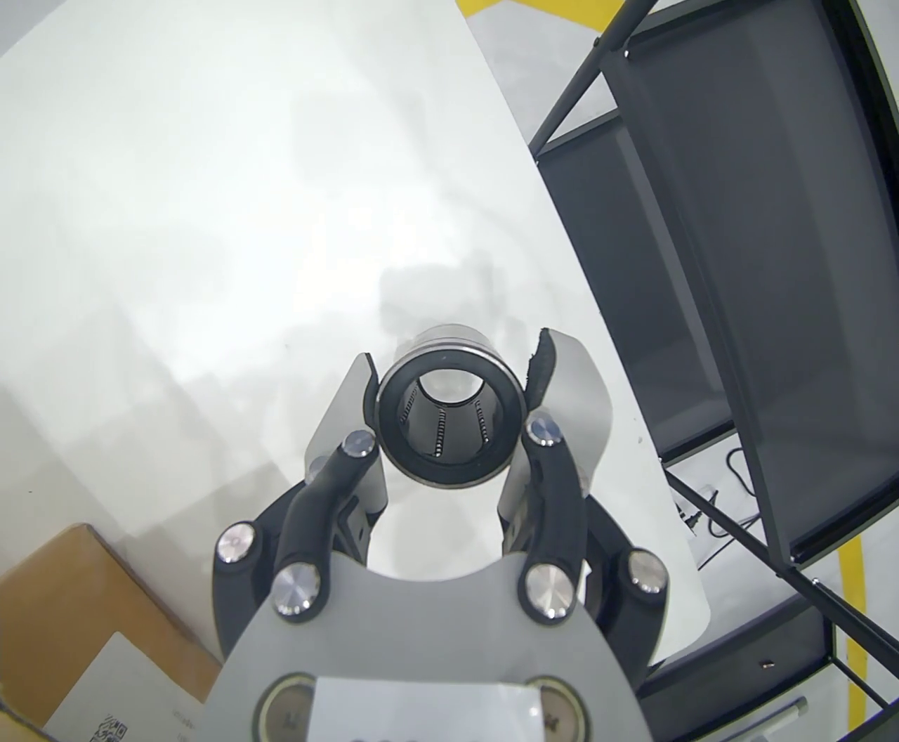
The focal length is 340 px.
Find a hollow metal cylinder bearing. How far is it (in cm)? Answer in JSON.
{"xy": [429, 418], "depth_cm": 13.6}
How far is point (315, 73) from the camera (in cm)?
15.6
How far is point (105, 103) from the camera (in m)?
0.150
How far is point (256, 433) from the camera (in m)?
0.194
